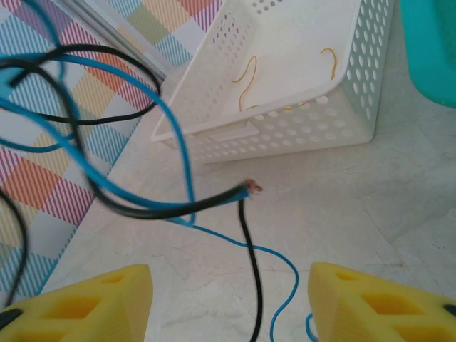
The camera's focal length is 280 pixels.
Prompt: Relative position in the image: is the teal basket at (429, 19) right or left of the white basket at (306, 110)?
(a) right (b) left
Response: (a) right

Prompt: Direction in the image for moving the teal basket at (429, 19) to the white basket at (306, 110)? Choose up or down.
(a) down (b) up
Response: (a) down

Prompt: Looking at this image, if the gripper moves 4.3 cm forward, will the fingertips stop short of the teal basket at (429, 19)?
(a) Yes (b) No
Response: (a) Yes

Prompt: With the teal basket at (429, 19) as the destination, does the white basket at (306, 110) travel closer to the camera or farther from the camera?
(a) closer (b) farther
Response: (a) closer

